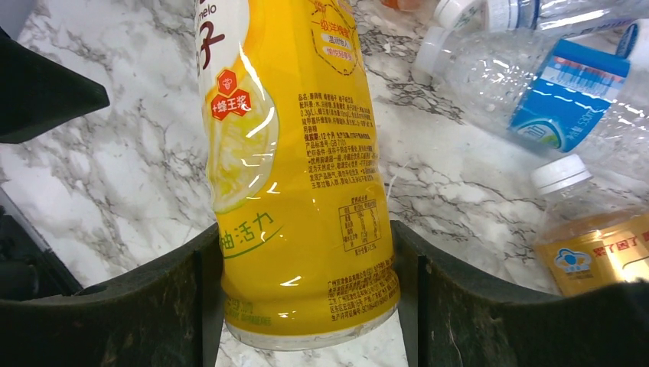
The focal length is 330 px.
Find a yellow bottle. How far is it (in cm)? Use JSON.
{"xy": [309, 283], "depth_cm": 9.6}
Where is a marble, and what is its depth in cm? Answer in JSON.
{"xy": [102, 181], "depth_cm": 38.5}
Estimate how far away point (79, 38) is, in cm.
41.2
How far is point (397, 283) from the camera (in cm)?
11.6
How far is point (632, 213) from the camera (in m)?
0.18
